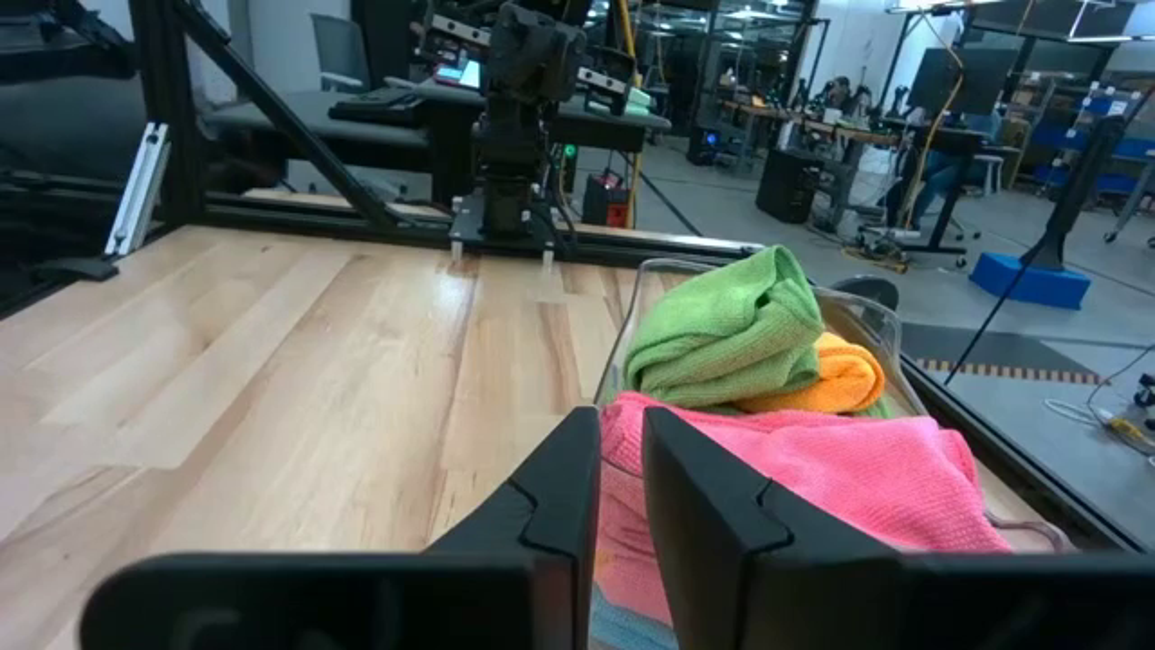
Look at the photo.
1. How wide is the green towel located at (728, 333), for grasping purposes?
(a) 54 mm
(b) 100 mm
b
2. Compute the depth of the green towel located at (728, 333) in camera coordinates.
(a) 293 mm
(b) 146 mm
a
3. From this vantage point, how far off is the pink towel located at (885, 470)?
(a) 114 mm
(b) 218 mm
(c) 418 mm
b
